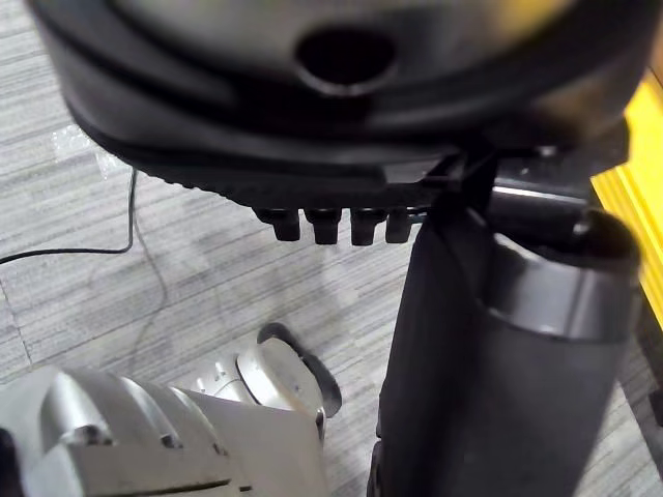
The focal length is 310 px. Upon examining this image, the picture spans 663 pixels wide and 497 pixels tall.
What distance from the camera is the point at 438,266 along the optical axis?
0.185ft

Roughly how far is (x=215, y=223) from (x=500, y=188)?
22.98 inches

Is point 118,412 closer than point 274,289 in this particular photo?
Yes

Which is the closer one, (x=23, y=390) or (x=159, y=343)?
(x=23, y=390)

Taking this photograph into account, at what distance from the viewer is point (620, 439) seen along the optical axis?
2.212 feet

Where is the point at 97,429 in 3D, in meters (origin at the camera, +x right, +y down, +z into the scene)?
(-0.067, 0.045, 0.083)

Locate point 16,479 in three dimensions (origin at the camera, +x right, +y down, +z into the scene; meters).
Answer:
(-0.078, 0.051, 0.069)

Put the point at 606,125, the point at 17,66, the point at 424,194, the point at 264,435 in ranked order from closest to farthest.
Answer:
the point at 606,125, the point at 424,194, the point at 264,435, the point at 17,66

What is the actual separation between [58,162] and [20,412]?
644 mm

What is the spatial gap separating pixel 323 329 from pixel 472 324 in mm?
556

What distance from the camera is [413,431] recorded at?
0.061 meters

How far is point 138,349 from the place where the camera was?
529 millimetres

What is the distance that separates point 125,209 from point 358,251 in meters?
0.423

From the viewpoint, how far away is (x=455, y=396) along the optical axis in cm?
4.9

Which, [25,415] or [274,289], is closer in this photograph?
[25,415]

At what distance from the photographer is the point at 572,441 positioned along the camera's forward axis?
4.4cm

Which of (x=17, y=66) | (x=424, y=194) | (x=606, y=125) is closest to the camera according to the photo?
(x=606, y=125)

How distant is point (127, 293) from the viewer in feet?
1.748

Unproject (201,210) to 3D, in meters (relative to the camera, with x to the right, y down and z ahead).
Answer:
(-0.261, -0.099, 0.561)

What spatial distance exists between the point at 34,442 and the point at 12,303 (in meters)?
0.640

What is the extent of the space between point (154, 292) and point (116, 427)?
525 mm

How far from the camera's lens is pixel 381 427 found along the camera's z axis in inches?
3.25

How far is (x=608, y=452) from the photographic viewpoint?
669 millimetres
